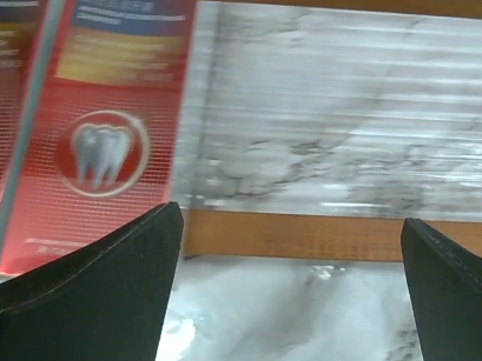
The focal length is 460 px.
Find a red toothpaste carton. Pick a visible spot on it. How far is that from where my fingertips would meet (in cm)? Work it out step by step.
Where the fingertips would meet: pixel (286, 230), depth ~ 14.9 cm
Red toothpaste carton: pixel (97, 166), depth ~ 17.1 cm
Forward = object depth - fingertip depth = 17.1 - 14.9 = 2.2 cm
Right of the fingertips ~ -7.1 cm
Down from the fingertips ~ -2.1 cm
Total distance = sqrt(forward**2 + right**2 + down**2) = sqrt(2.2**2 + (-7.1)**2 + (-2.1)**2) = 7.7 cm
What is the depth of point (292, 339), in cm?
22.0
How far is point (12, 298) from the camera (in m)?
0.085
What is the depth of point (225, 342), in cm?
21.8
